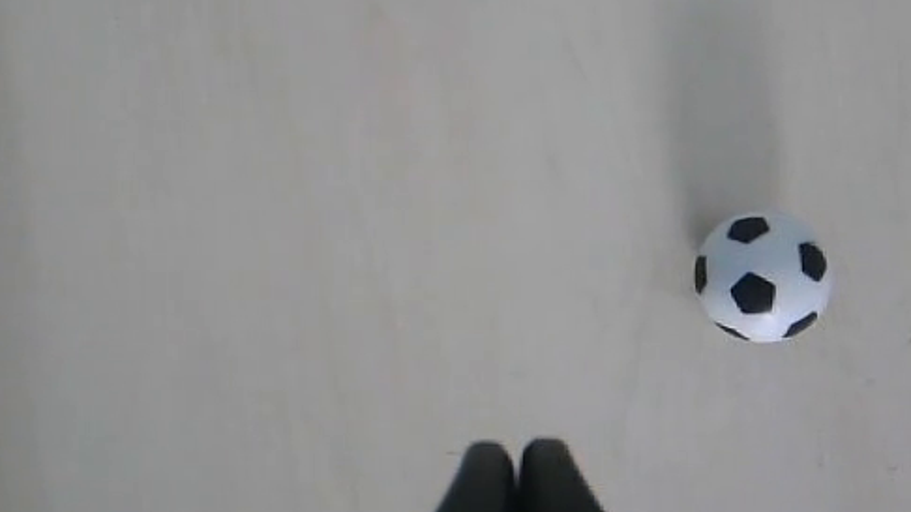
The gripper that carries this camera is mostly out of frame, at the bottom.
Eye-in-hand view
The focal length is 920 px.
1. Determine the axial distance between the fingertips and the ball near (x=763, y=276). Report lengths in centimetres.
11.8 centimetres
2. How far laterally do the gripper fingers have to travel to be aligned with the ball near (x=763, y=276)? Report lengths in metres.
0.063 metres right
